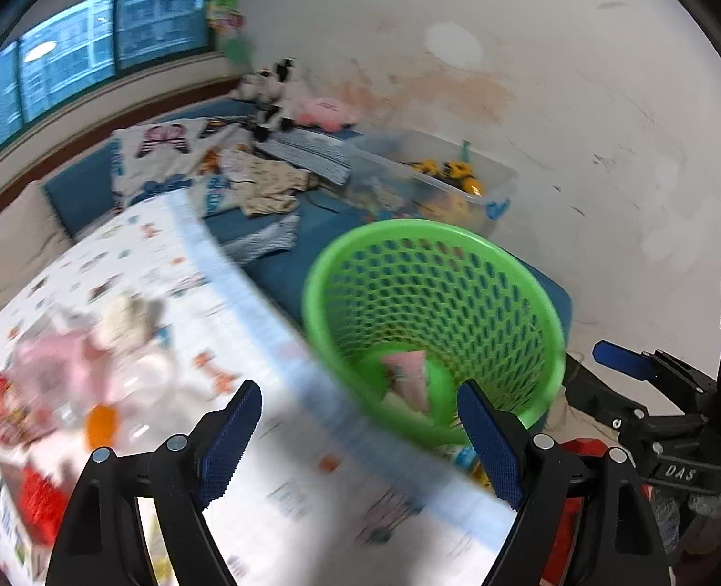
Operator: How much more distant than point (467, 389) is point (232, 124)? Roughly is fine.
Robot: 34 inches
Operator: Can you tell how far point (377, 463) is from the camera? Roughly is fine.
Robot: 7 inches
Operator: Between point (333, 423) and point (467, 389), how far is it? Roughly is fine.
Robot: 5 inches
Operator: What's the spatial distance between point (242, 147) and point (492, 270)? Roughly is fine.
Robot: 42 inches
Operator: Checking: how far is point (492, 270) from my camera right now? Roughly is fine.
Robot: 14 inches
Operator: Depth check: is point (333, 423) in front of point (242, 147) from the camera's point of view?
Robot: yes
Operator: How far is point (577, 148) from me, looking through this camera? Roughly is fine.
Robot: 21 inches
